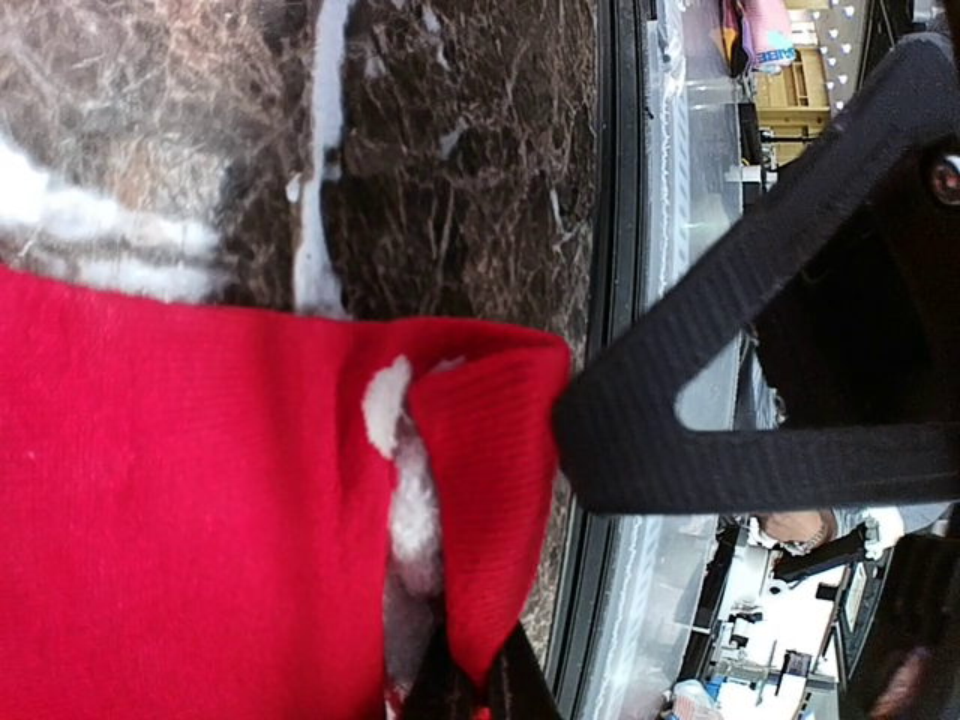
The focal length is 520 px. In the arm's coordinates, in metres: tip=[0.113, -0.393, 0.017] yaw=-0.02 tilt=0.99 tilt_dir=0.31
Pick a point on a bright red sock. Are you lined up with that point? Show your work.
Bright red sock: at (198, 483)
Going straight down, the gripper lands at: (446, 617)
Offset right in the picture ≈ -0.047 m
Offset up in the picture ≈ 0.046 m
Picture right, in the arm's axes = (cos(yaw), sin(yaw)) = (cos(-0.02), sin(-0.02)) = (1.000, -0.020)
Picture up, in the arm's axes = (-sin(yaw), cos(yaw)) = (0.020, 1.000)
Move = offset right × picture right + offset up × picture up = -0.047 × (1.000, -0.020) + 0.046 × (0.020, 1.000) = (-0.046, 0.047) m
Target = tip + move = (0.113, -0.393) + (-0.046, 0.047) = (0.067, -0.346) m
Distance to move = √((-0.046)² + 0.047²) = 0.066 m
Lined up (within 0.02 m)? 0.066 ≥ 0.02, so no
